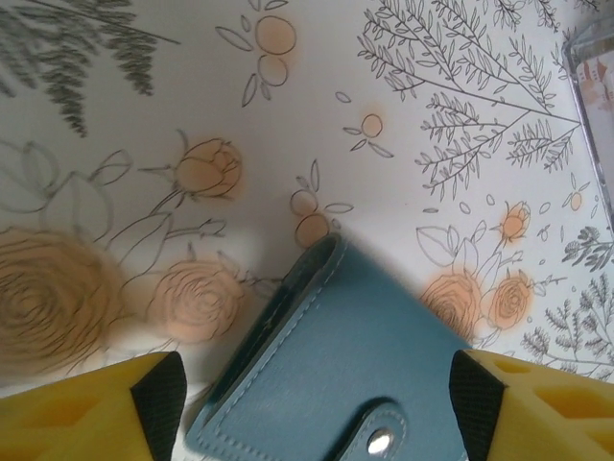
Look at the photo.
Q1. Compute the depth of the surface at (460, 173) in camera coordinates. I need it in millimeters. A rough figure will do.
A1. Approximately 152mm

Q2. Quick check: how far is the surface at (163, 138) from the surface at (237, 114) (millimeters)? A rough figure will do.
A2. Approximately 22mm

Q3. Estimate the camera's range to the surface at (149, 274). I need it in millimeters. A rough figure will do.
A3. Approximately 106mm

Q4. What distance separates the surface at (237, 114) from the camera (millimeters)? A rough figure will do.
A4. Approximately 110mm

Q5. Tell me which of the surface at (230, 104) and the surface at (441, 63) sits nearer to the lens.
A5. The surface at (230, 104)

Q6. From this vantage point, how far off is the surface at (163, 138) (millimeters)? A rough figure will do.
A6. Approximately 102mm

